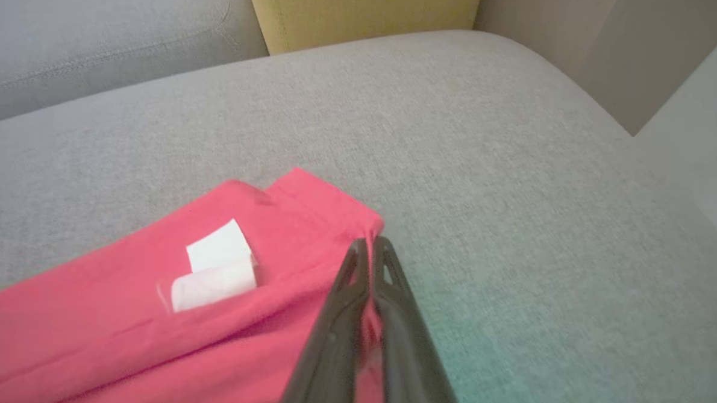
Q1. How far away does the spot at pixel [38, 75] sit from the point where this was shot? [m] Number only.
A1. 0.380

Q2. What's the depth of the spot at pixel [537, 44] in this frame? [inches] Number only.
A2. 14.9

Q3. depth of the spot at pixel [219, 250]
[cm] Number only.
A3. 14.4

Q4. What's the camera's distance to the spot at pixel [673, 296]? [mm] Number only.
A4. 152

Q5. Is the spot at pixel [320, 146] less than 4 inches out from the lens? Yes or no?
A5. no

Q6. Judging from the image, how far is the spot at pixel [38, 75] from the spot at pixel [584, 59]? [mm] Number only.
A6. 662

